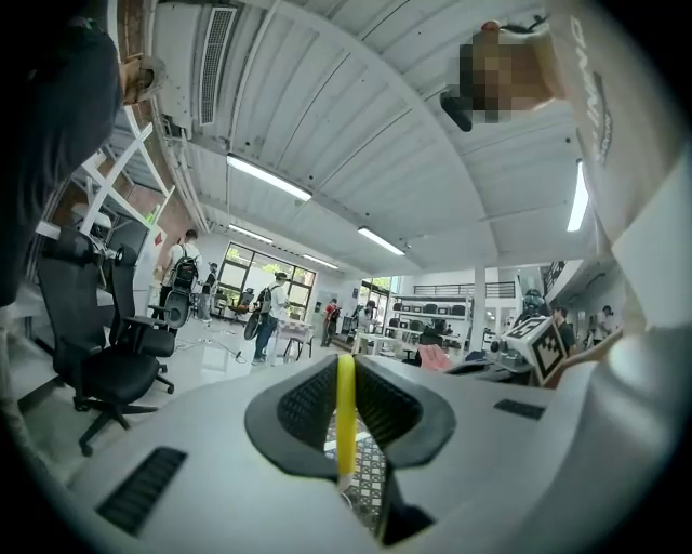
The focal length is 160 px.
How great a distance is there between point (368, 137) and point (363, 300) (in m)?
4.163

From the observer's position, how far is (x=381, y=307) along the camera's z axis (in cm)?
491.6

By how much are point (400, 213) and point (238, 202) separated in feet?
11.333

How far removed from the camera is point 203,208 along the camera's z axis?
3.500 metres

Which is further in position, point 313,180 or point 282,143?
point 313,180

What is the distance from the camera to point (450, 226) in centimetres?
254.8

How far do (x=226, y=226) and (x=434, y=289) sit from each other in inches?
275.87

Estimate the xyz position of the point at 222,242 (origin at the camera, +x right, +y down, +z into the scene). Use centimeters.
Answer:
(-384.7, -104.4, 441.7)

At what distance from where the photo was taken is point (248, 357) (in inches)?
95.06

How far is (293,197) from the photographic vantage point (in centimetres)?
273.8

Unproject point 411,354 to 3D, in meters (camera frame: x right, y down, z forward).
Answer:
(1.401, 1.634, 3.058)

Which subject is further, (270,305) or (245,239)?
(245,239)

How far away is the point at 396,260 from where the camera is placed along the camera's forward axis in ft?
14.451

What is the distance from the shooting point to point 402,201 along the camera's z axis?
2331 mm

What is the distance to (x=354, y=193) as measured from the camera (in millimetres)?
2402

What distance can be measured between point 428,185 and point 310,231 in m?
2.795

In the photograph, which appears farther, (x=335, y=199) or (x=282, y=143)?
(x=335, y=199)
